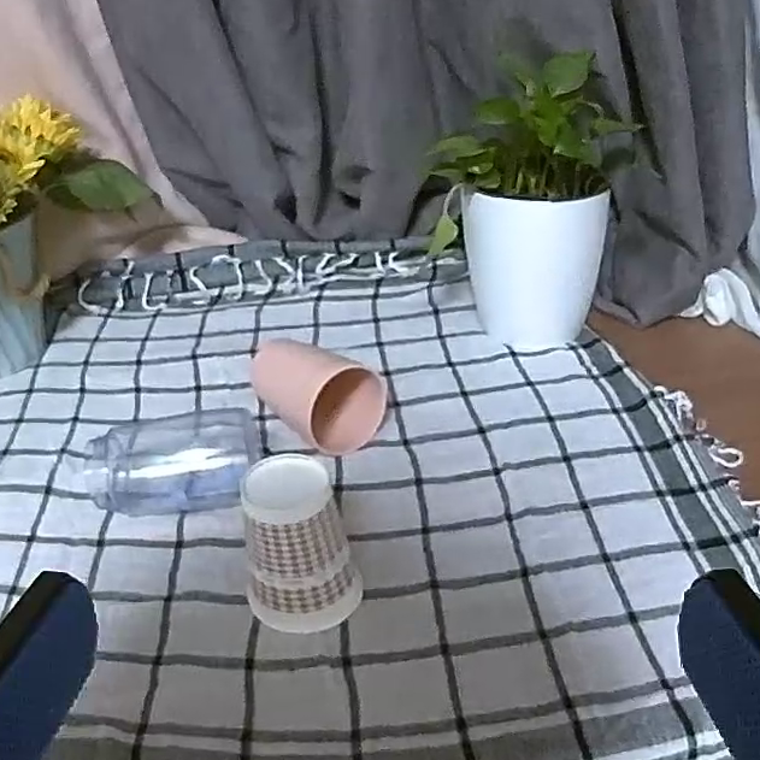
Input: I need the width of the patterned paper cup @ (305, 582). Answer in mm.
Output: 57 mm
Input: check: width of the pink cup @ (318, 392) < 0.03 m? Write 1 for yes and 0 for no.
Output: 0
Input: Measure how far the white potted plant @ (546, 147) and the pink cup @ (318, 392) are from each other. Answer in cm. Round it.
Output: 29 cm
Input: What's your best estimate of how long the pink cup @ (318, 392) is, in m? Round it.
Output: 0.12 m
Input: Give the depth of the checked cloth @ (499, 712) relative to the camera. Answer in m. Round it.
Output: 0.37 m
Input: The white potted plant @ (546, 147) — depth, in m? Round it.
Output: 0.62 m
